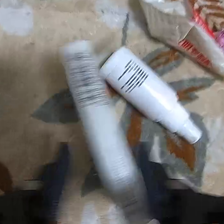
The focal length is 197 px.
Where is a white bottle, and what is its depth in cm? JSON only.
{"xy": [146, 91], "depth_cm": 14.3}
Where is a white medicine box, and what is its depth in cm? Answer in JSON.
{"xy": [101, 120], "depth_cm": 12.2}
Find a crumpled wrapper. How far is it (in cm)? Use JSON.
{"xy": [182, 33], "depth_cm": 15.3}
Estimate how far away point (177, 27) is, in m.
0.149
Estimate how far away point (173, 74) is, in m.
0.177
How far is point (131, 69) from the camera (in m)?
0.141
